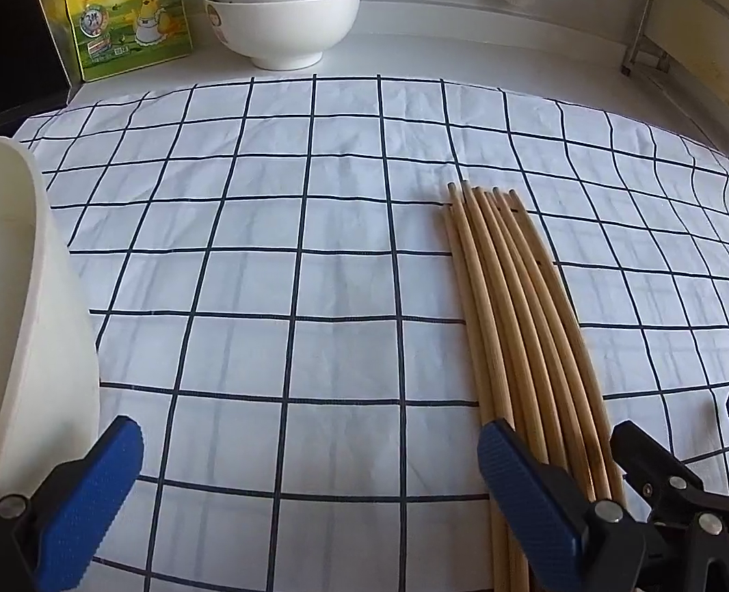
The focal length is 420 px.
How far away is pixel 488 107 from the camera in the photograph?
0.276 metres

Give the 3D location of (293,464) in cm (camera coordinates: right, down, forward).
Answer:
(-2.6, 6.4, 14.8)

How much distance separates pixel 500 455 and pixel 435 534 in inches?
2.35

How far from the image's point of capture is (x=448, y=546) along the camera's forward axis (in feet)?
0.437

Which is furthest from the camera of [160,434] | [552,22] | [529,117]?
[552,22]

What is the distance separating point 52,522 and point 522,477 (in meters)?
0.100

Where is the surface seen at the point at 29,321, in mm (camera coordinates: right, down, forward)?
(-87, 6, 84)

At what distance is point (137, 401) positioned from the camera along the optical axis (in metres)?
0.155

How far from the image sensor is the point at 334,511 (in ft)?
0.455

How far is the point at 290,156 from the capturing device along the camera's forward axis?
24.8 centimetres

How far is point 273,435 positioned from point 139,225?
0.145 meters

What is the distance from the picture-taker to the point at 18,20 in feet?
0.730

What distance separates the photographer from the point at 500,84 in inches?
13.55

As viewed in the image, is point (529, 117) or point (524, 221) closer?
point (524, 221)

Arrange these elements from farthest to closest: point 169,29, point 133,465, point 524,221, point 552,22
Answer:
1. point 552,22
2. point 169,29
3. point 524,221
4. point 133,465

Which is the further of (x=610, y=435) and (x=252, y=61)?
(x=252, y=61)

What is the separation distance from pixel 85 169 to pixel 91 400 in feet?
0.627

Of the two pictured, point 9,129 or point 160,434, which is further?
point 9,129

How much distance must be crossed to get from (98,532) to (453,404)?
13.6 cm

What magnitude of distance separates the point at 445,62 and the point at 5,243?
392 millimetres

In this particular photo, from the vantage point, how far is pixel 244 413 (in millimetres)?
158

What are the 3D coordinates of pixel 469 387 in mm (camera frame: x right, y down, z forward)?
(45, 38, 170)

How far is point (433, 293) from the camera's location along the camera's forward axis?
0.641ft
